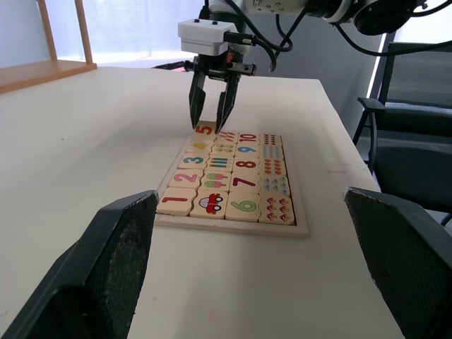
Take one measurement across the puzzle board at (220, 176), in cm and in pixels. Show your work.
Physical span ~ 12.9 cm
Edges: (168, 172), (297, 183)
Span in pixels = sqrt((297 - 168)**2 + (183 - 172)**2) = 129 px
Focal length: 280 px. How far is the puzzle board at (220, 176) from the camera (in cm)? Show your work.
Distance = focal length * physical span / span in pixels = 280 * 12.9 / 129 = 28.0 cm
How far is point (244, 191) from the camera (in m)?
0.253
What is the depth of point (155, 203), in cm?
10.2
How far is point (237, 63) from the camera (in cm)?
34.4
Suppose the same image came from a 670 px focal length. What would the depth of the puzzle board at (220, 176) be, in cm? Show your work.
Distance = focal length * physical span / span in pixels = 670 * 12.9 / 129 = 67.0 cm
